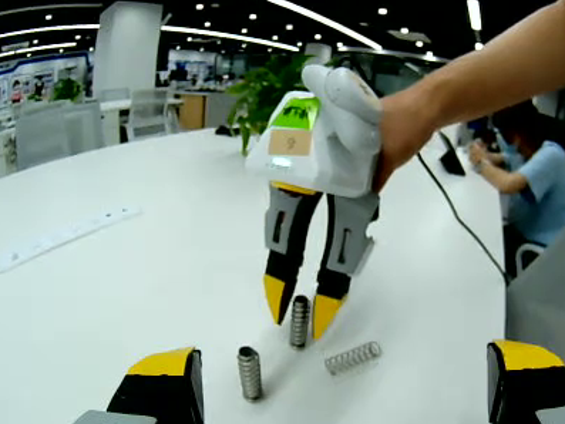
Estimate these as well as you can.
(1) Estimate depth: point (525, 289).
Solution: Approximately 29.5 centimetres.
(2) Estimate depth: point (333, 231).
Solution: Approximately 21.9 centimetres.
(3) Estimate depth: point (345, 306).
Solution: Approximately 31.8 centimetres.
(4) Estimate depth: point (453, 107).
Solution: Approximately 21.0 centimetres.
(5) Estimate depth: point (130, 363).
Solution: Approximately 22.6 centimetres.
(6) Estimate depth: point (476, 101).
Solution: Approximately 20.5 centimetres.
